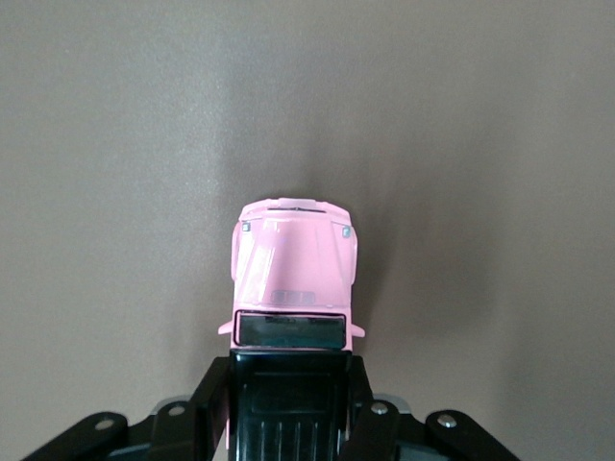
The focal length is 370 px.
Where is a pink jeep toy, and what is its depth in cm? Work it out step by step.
Pixel: (293, 264)
Edges: (291, 349), (292, 198)
Size in pixels = sqrt((292 - 291)**2 + (349 - 198)**2) = 151 px
True size ~ 5.7 cm
Distance = focal length * true size / size in pixels = 370 * 5.7 / 151 = 14.0 cm
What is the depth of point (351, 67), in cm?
16.4
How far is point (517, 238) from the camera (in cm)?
17.9
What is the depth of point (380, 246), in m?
0.17
